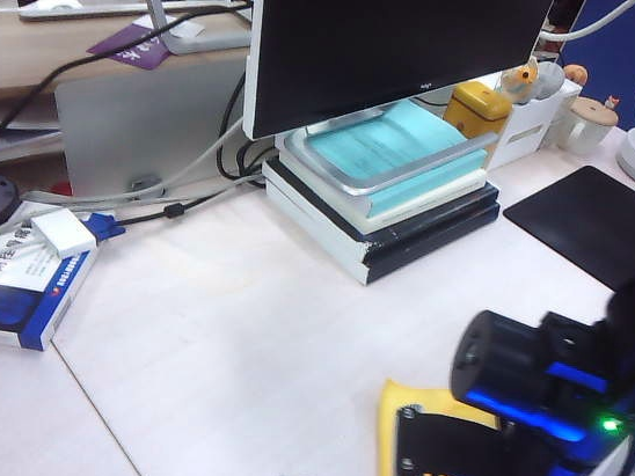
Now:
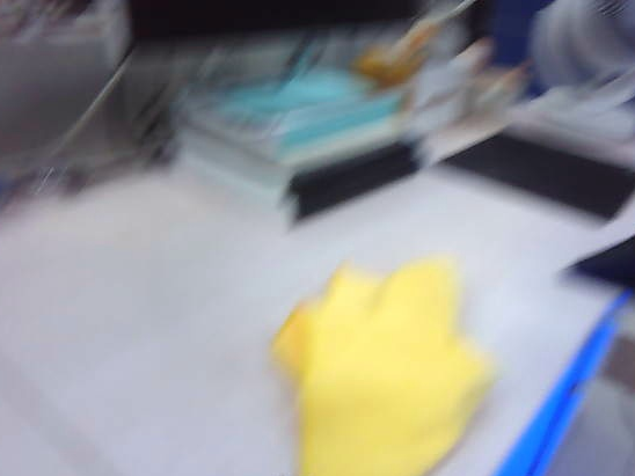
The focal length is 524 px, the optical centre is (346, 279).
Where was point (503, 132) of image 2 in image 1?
[585, 170]
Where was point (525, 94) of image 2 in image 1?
[617, 119]
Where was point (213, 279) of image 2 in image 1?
[295, 343]
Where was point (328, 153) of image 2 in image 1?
[412, 210]
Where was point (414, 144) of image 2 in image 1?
[495, 194]
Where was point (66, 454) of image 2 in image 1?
out of view
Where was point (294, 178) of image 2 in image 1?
[378, 239]
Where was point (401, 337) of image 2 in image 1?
hidden
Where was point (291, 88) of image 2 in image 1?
[386, 123]
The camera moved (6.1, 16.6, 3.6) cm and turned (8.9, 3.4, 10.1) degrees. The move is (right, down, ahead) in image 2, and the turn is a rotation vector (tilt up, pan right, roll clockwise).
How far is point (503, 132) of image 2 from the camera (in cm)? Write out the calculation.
Same point in image 1: (585, 170)
Lens distortion: small
With the camera's turn undone = (585, 170) rotated by (-8.9, -3.4, -10.1) degrees = (529, 219)
Shift in y = 219 - 132 = 87 px
Pixels from centre = 219 - 279 = -60 px
Depth = (focal length × move down - pixels from centre × move ahead) / shift = (524 × 16.6 - (-60) × 3.6) / 87 = (8698.4 - (-216)) / 87 = 8914.4 / 87 = 102.5 cm
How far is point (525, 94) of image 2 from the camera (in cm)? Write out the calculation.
Same point in image 1: (617, 119)
Lens distortion: small
With the camera's turn undone = (617, 119) rotated by (-8.9, -3.4, -10.1) degrees = (546, 168)
Shift in y = 168 - 94 = 74 px
Pixels from centre = 168 - 279 = -111 px
Depth = (focal length × move down - pixels from centre × move ahead) / shift = (524 × 16.6 - (-111) × 3.6) / 74 = (8698.4 - (-399.6)) / 74 = 9098 / 74 = 122.9 cm
